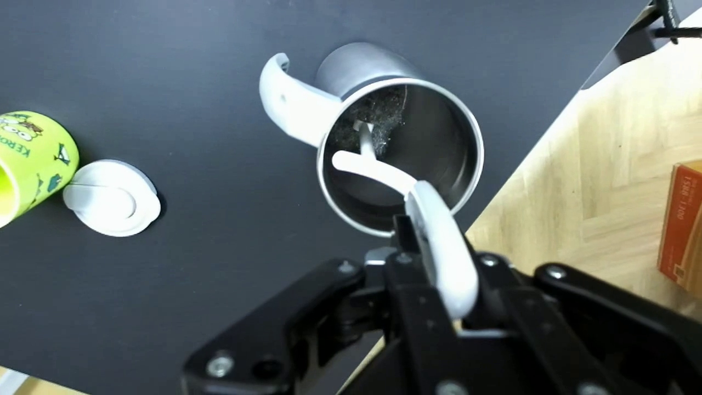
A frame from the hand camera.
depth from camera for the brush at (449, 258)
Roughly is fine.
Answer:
13 cm
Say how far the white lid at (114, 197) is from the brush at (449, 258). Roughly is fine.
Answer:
41 cm
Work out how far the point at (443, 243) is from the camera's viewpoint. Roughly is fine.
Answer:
13 cm
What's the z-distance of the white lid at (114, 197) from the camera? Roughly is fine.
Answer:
42 cm
